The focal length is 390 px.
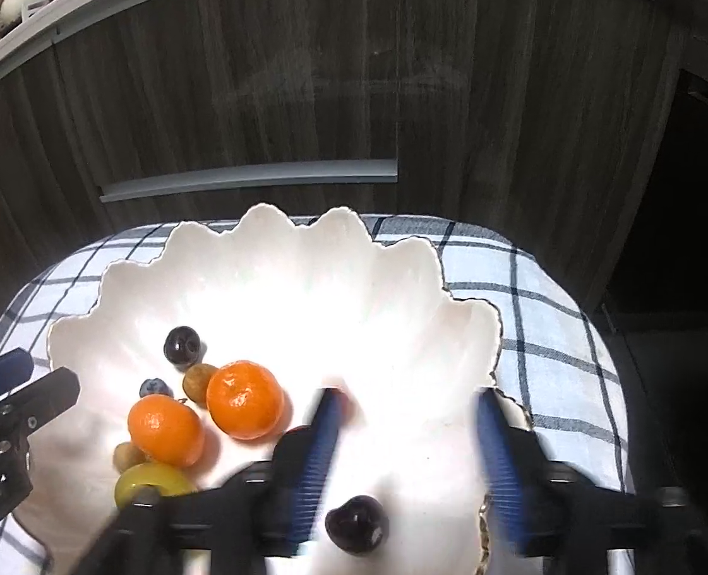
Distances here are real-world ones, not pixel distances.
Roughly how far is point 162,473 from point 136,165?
0.621 metres

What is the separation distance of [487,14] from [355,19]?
0.170 metres

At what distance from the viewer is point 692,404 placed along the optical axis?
1.193ft

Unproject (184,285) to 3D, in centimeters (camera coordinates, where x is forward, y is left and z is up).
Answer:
(26.9, 12.6, 0.2)

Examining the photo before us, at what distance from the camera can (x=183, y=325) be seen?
10.50 inches

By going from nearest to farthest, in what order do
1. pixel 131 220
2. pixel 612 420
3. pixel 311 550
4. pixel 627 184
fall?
1. pixel 311 550
2. pixel 612 420
3. pixel 627 184
4. pixel 131 220

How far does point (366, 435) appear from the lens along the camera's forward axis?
20.9 centimetres

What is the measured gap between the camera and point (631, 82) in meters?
0.400

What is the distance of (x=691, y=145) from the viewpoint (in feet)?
1.125

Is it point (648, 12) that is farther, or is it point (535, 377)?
point (648, 12)

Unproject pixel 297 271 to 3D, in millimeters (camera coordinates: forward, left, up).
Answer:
(269, 40, 11)

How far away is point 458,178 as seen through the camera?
571mm

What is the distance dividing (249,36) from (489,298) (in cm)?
46.7

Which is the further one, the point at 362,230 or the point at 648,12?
the point at 648,12

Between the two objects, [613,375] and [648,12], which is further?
[648,12]

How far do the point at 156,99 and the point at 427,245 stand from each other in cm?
54.6

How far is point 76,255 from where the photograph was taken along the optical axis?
0.381 m

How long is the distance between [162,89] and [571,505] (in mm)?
668

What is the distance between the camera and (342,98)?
0.504 meters

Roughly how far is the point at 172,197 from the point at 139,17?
33.0cm

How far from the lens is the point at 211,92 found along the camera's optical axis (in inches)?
20.01

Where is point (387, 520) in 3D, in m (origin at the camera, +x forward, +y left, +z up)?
(0.158, -0.012, -0.108)

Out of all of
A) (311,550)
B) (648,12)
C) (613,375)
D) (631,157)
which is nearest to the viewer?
(311,550)
